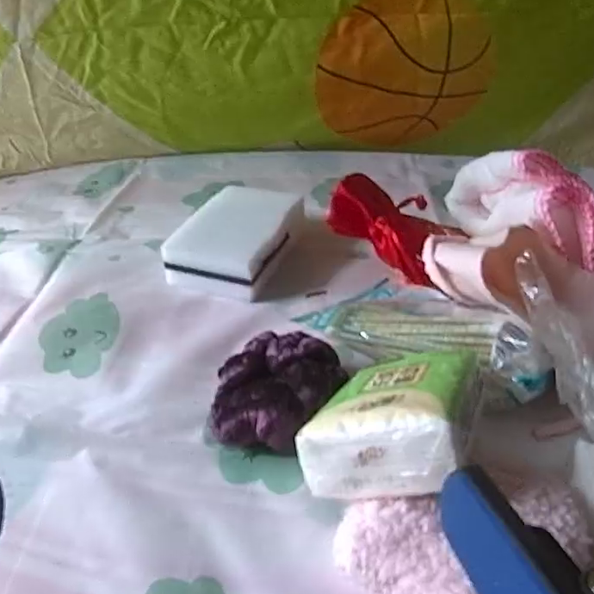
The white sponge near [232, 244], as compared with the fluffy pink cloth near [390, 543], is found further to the left in the image.
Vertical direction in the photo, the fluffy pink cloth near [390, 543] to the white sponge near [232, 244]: up.
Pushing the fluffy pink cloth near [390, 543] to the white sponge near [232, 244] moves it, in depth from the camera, farther
